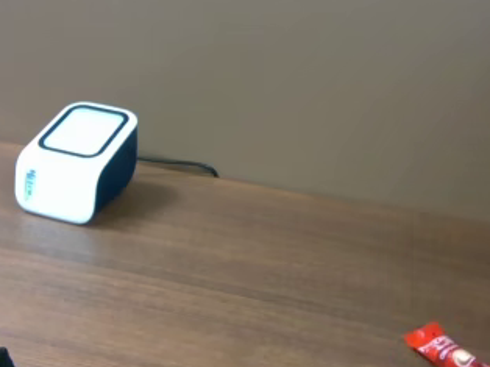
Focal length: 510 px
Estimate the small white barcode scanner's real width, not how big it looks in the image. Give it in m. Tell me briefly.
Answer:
Around 0.100 metres across.
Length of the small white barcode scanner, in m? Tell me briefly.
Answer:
Maybe 0.144 metres.
